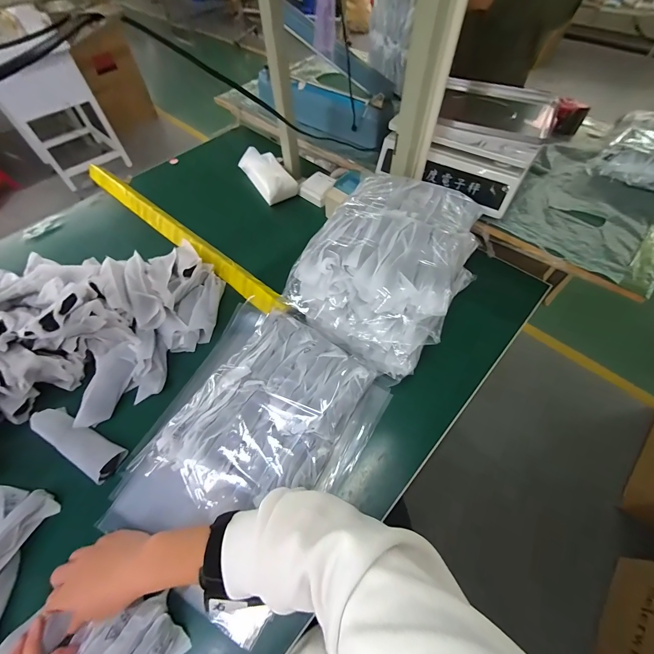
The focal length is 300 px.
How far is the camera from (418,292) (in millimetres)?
378

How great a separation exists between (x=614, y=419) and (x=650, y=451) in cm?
19.2

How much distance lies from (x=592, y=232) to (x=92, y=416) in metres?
0.957

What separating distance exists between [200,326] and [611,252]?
2.511ft

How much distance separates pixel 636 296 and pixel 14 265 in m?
1.295

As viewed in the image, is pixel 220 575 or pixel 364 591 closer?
pixel 364 591

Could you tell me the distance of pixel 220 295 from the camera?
607mm

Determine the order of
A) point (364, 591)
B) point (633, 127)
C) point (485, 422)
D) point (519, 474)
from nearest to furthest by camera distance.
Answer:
point (364, 591) < point (633, 127) < point (519, 474) < point (485, 422)

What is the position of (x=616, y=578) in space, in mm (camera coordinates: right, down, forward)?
(828, 721, 858)

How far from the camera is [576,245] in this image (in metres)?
0.569

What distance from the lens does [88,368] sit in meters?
0.529

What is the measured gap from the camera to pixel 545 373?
1208 millimetres

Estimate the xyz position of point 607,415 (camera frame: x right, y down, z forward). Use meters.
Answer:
(0.974, 0.306, 1.041)

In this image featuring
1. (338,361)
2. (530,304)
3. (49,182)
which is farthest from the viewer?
(49,182)

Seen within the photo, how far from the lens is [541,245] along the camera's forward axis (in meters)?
0.570

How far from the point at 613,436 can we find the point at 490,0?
1.303 meters

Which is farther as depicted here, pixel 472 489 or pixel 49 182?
pixel 49 182

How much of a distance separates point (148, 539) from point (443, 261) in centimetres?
48.2

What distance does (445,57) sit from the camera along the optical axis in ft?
1.421

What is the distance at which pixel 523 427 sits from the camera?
3.905ft

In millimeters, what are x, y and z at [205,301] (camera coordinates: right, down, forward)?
(-228, -48, 564)

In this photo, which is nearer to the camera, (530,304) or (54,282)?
(54,282)

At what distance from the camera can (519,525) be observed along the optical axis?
1.053m
